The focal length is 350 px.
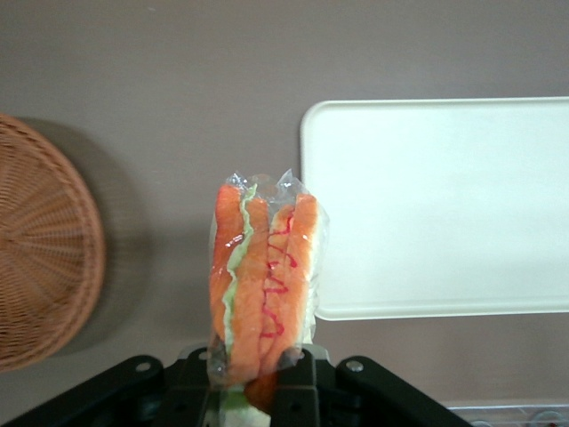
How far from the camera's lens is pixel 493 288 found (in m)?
0.44

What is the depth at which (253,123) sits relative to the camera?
409 millimetres

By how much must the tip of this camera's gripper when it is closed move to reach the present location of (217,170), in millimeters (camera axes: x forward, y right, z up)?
(252, -72, 110)

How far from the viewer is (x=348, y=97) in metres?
0.41

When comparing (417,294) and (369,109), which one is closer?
(369,109)

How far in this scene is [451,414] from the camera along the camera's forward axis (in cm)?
8.9

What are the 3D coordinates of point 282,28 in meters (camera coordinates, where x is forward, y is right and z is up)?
(0.396, -0.005, 0.218)

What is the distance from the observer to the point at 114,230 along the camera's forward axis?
42.1 centimetres

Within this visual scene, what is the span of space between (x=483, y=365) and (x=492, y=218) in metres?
0.20

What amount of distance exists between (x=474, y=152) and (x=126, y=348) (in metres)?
0.50

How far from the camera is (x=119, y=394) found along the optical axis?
0.319 feet

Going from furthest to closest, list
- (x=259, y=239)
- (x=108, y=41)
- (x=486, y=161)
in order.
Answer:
(x=486, y=161) > (x=108, y=41) > (x=259, y=239)

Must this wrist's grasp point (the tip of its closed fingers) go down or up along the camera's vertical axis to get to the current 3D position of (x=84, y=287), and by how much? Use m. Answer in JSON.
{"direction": "down", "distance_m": 0.023}

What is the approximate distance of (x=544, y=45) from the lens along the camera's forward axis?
40.4 centimetres

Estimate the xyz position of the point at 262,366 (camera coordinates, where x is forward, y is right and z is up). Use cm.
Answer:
(10.4, -0.7, -4.5)

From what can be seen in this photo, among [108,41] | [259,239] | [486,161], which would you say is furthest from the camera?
[486,161]

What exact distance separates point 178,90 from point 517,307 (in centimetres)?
50.5

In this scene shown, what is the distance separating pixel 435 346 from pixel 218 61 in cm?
44.8

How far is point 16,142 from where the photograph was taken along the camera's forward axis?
36.6cm

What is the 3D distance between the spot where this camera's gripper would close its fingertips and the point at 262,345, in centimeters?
5.8

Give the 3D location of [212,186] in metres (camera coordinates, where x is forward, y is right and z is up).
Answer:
(0.418, -0.091, 0.039)

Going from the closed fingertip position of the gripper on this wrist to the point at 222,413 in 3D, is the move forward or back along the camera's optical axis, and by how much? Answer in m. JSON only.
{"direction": "back", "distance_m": 0.053}

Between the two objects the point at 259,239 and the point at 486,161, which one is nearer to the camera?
the point at 259,239

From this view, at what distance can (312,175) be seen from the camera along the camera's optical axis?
41.5 cm

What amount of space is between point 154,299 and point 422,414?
0.40 metres

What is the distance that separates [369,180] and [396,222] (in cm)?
6.4

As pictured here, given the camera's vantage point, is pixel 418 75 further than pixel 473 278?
No
